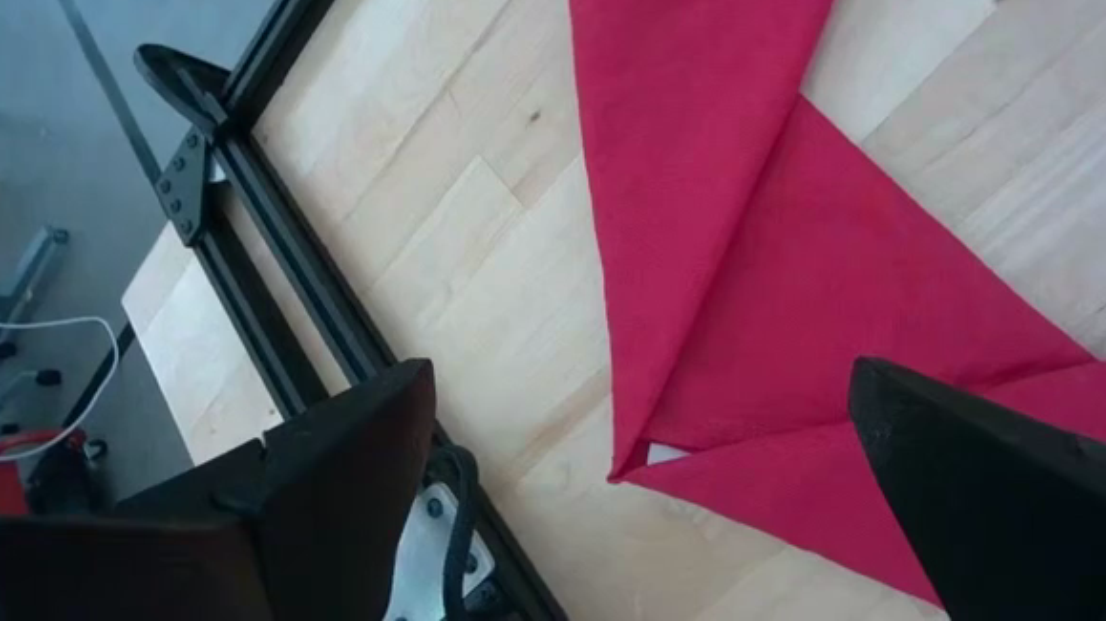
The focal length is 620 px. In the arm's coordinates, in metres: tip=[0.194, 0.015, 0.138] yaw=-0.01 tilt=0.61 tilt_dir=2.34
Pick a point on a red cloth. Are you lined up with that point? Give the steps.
Red cloth: at (778, 260)
Where the gripper would land if lowered vertically: (785, 354)
Error right in the picture ≈ -0.001 m
Error up in the picture ≈ 0.037 m
Picture right, in the arm's axes = (cos(yaw), sin(yaw)) = (cos(-0.01), sin(-0.01)) = (1.000, -0.010)
Picture up, in the arm's axes = (-sin(yaw), cos(yaw)) = (0.010, 1.000)
Move = error right · picture right + error up · picture up = -0.001 · (1.000, -0.010) + 0.037 · (0.010, 1.000) = (-0.001, 0.037) m
Goal = tip + move = (0.194, 0.015) + (-0.001, 0.037) = (0.193, 0.052) m
Length of the move = √((-0.001)² + 0.037²) = 0.037 m
Lined up (within 0.02 m)? 0.037 ≥ 0.02, so no
